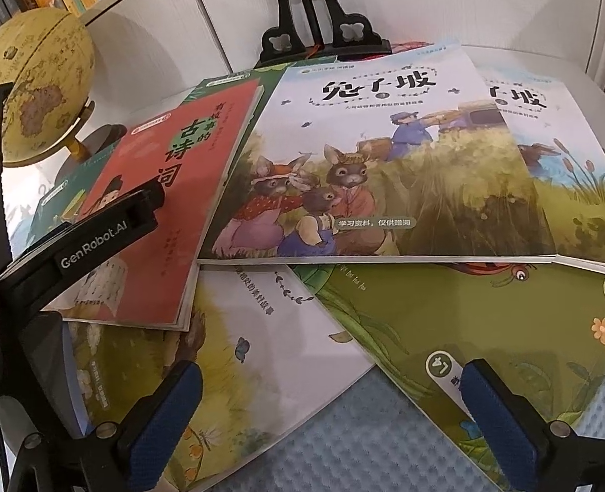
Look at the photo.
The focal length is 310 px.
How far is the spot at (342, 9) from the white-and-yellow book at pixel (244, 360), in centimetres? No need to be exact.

The straight-line distance between the spot at (342, 9) and the white-and-yellow book at pixel (244, 360) is 33 cm.

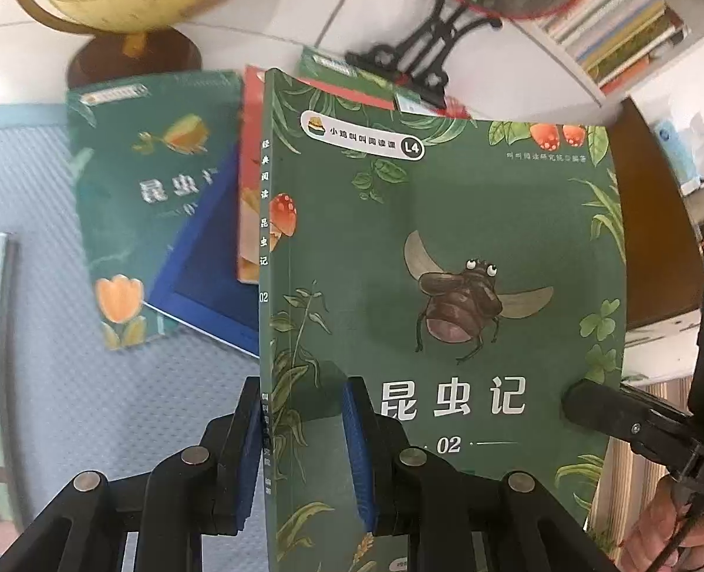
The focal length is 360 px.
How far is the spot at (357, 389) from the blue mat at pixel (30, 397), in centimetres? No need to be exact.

The straight-line distance between the spot at (357, 389) and the blue mat at pixel (30, 397) is 21 cm.

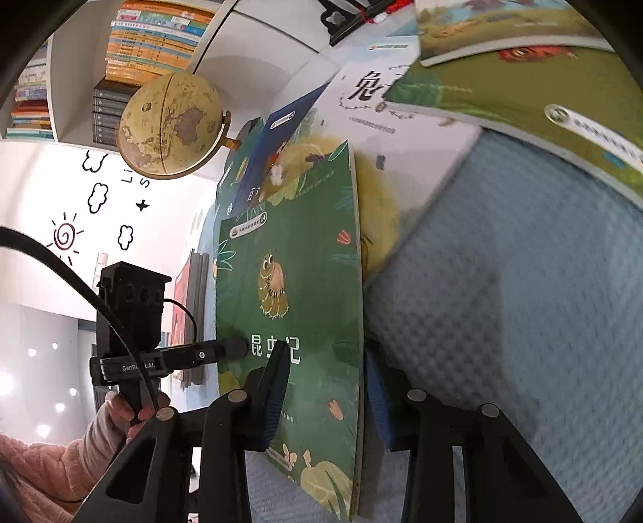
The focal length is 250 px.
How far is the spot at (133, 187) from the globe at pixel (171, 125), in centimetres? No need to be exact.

The straight-line distance between the spot at (133, 187) and the globe at pixel (171, 125) is 166 cm.

